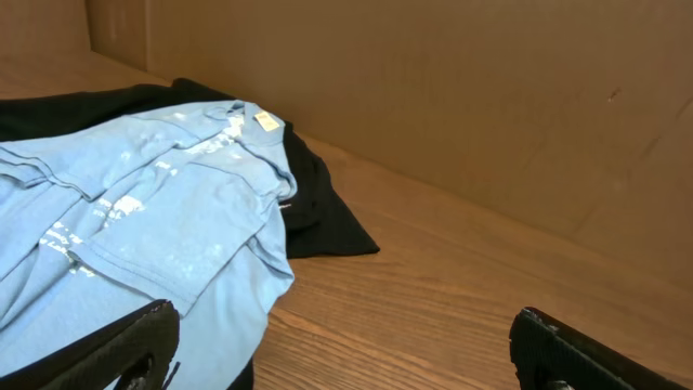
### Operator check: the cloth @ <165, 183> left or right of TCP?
Left

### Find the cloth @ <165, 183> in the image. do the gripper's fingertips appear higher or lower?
Lower

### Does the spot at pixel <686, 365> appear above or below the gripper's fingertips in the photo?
Below

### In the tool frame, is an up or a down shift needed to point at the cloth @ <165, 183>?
Down

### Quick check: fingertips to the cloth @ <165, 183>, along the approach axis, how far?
234 millimetres

